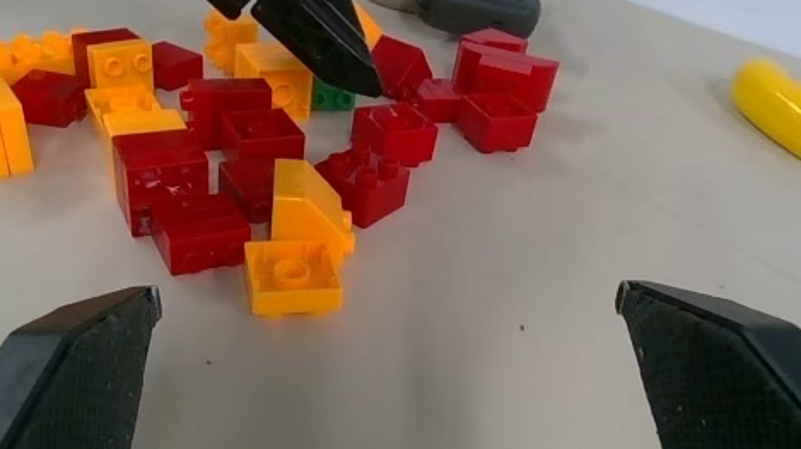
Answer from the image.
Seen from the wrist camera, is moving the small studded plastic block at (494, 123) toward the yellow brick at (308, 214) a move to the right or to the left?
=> left
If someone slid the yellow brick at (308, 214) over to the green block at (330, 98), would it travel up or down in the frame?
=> up
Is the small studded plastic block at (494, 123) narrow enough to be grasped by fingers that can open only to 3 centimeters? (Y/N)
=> N
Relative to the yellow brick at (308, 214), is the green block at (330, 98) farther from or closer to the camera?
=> farther
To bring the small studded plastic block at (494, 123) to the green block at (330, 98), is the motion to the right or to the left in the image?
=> left
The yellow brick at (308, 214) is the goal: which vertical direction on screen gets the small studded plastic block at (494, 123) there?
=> down
